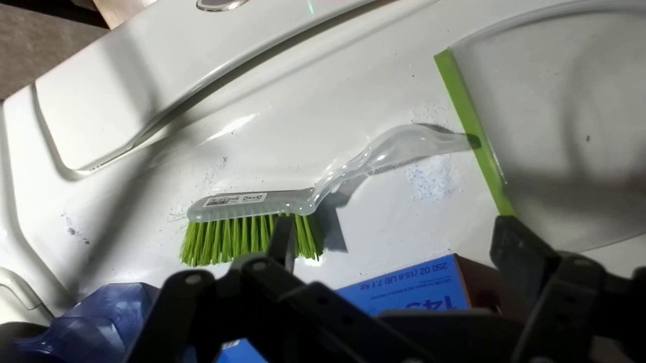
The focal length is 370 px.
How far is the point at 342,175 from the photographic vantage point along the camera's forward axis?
0.316 metres

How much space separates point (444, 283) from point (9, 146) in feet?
1.691

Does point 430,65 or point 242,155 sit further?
point 242,155

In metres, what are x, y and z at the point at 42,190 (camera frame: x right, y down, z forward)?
(-0.324, 0.008, 0.424)

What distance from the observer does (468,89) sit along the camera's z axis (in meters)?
0.288

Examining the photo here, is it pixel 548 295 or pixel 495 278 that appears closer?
pixel 548 295

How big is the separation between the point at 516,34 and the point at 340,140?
15.4 cm

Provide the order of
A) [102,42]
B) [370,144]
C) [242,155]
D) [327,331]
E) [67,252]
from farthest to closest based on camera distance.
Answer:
1. [67,252]
2. [102,42]
3. [242,155]
4. [370,144]
5. [327,331]

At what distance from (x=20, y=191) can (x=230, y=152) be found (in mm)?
284

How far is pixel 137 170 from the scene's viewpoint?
381 mm

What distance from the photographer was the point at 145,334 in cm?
8.8

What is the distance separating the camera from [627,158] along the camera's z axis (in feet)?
0.949

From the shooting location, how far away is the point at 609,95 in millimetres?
275

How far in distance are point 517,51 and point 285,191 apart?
0.710 feet

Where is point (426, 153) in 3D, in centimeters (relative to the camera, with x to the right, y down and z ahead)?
(8.4, -2.6, 30.9)

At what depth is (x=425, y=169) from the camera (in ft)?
1.044

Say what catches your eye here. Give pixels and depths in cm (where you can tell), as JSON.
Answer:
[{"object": "clear handle", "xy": [403, 146]}, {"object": "bristles", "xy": [237, 241], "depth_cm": 34.2}, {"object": "small brush", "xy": [297, 201], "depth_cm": 31.8}, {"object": "dustpan", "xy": [544, 125], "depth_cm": 28.9}]

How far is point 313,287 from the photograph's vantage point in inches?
3.89
